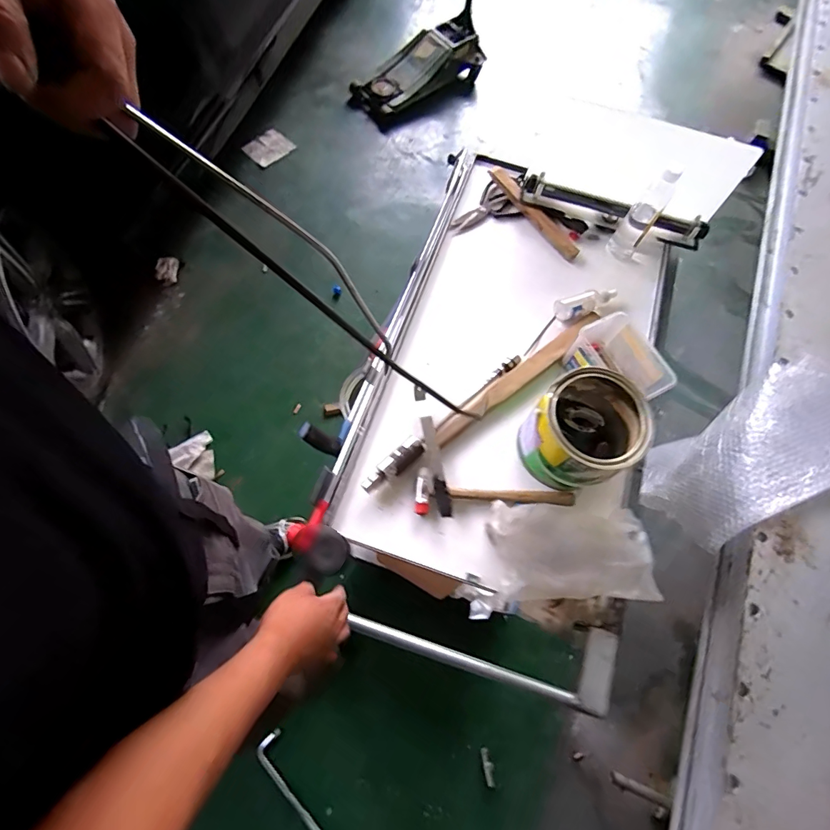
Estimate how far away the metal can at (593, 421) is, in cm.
71.7
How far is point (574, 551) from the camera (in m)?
0.660
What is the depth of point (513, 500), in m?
0.719
